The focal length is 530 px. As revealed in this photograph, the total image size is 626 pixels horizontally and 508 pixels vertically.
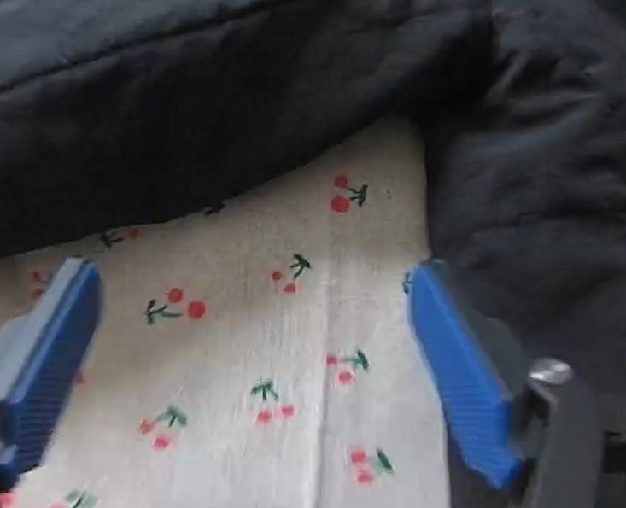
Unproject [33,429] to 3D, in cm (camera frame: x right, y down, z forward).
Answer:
(-4.4, 3.1, 7.5)

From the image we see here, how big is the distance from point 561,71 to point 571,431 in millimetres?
115

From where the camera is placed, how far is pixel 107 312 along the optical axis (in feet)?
0.502

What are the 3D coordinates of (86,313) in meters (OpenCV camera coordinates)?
(-0.046, 0.014, 0.103)

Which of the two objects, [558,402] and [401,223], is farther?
[401,223]

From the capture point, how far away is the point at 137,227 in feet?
0.534

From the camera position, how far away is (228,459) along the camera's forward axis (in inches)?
5.42

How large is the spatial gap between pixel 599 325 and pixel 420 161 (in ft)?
0.258

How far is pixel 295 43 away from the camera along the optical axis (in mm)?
144

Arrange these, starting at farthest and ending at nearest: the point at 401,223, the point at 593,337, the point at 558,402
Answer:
the point at 401,223 → the point at 593,337 → the point at 558,402

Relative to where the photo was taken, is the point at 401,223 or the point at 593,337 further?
the point at 401,223

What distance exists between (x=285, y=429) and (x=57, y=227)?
0.287ft

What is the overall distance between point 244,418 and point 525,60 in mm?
134

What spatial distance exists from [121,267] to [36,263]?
3.1 cm

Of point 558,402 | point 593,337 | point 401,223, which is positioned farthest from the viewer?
point 401,223

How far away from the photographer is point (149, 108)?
0.449ft

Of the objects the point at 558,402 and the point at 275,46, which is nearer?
the point at 558,402

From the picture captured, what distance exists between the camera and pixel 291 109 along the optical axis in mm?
148

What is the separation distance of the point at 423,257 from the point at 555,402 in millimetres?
85

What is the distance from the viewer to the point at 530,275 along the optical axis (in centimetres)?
13.5

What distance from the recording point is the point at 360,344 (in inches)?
5.84

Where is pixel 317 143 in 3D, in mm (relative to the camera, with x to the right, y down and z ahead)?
(1, -32, 152)

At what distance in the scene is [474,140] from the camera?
6.08 inches
